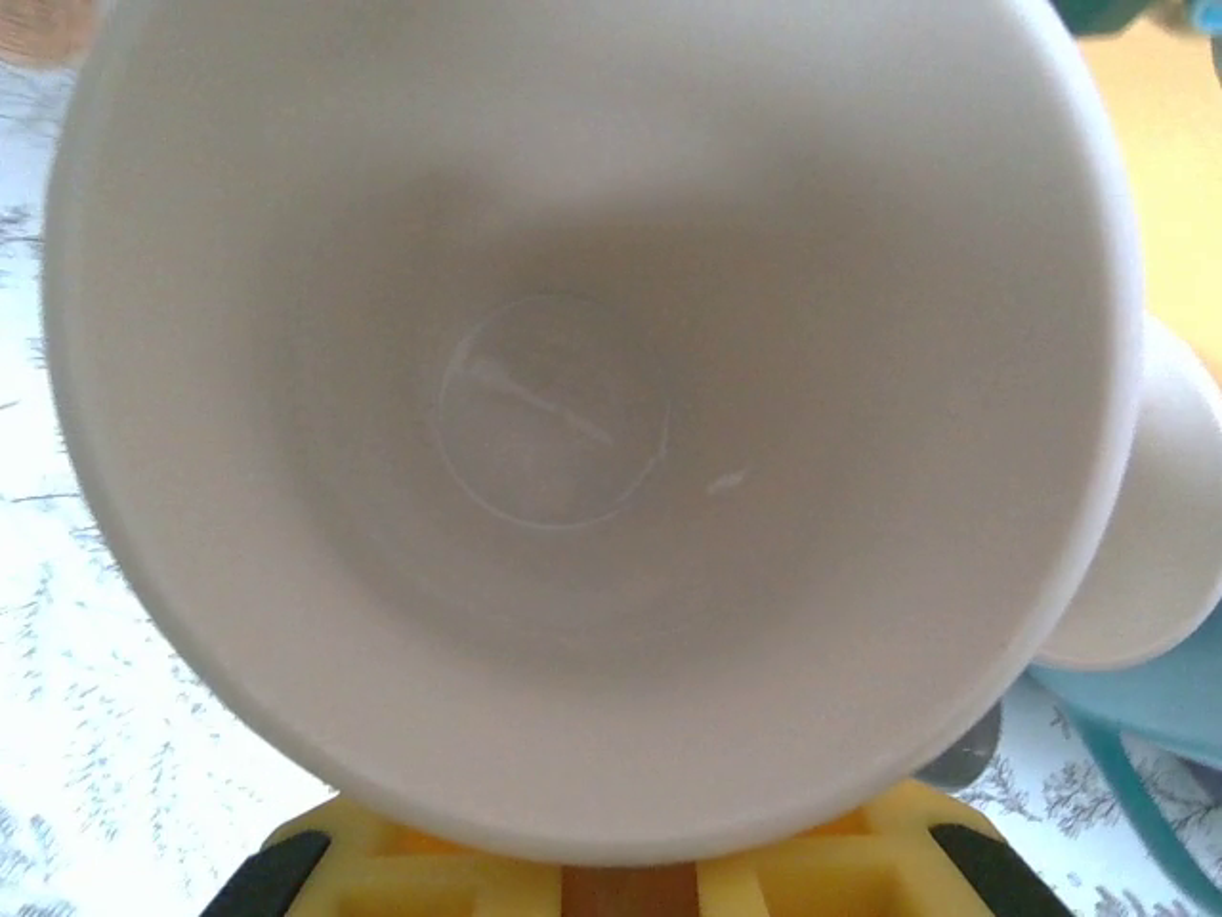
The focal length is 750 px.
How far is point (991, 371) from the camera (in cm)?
6.5
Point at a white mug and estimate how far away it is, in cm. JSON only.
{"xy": [600, 405], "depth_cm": 12.1}
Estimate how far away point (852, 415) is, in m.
0.08
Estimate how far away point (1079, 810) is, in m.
0.25
